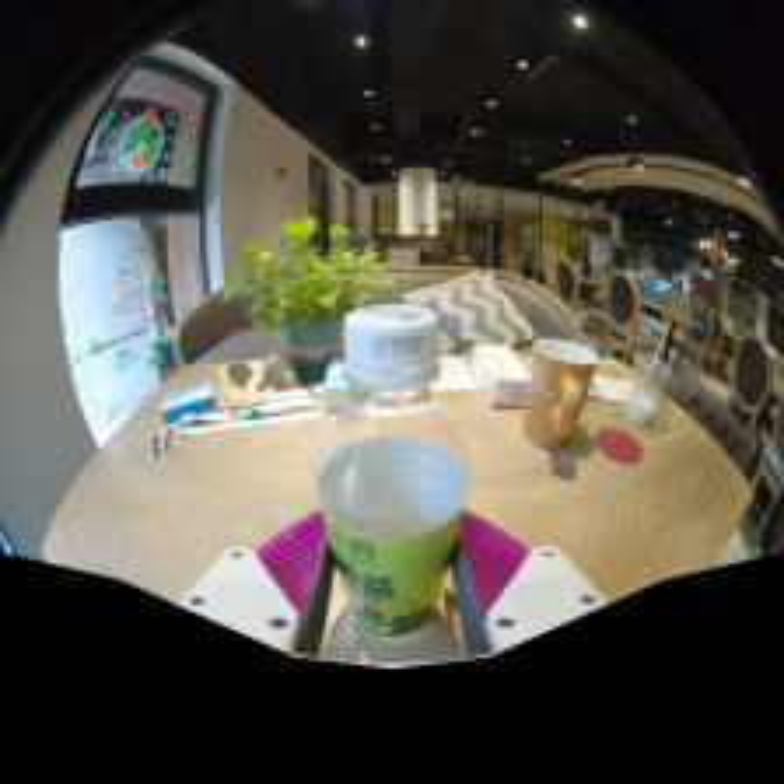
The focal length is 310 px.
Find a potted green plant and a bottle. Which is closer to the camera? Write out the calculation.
Potted green plant: pixel (299, 288), depth: about 48.4 cm
Bottle: pixel (393, 470), depth: about 8.7 cm
Comparison: 8.7 < 48.4
Closer: bottle
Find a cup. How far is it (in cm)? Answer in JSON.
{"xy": [561, 372], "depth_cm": 31.6}
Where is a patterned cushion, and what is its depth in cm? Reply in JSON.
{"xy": [474, 313], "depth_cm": 128.2}
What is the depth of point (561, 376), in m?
0.317
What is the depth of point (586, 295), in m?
4.612
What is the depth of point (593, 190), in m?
4.536
